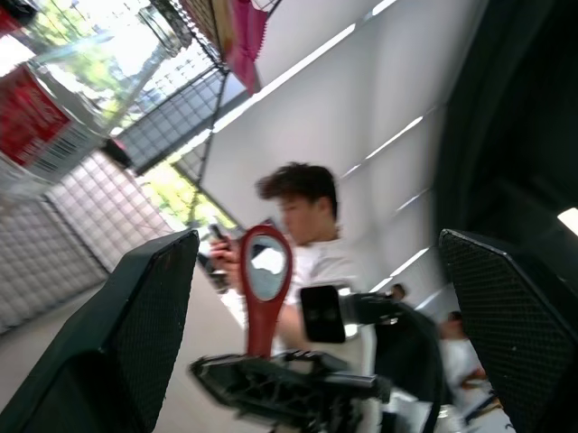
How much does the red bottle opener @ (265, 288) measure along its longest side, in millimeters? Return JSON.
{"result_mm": 76}

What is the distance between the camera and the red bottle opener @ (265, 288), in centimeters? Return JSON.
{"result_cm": 20.7}

